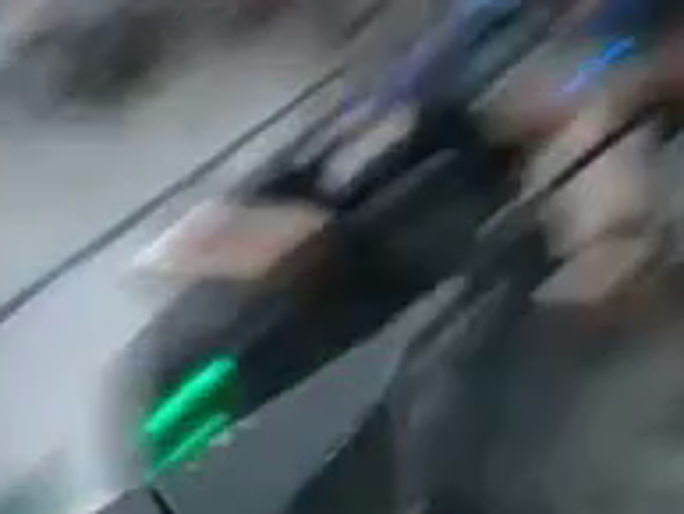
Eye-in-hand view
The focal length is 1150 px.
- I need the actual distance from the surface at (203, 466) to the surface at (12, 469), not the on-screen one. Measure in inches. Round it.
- Straight line: 113 in.
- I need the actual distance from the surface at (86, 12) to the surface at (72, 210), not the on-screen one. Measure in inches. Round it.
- Straight line: 30 in.
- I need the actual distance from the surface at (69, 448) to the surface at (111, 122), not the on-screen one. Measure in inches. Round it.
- Straight line: 76 in.
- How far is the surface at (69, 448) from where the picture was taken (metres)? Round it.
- Depth: 2.91 m.
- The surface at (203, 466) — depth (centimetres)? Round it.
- 8 cm, roughly.
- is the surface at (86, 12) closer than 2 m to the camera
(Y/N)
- N.
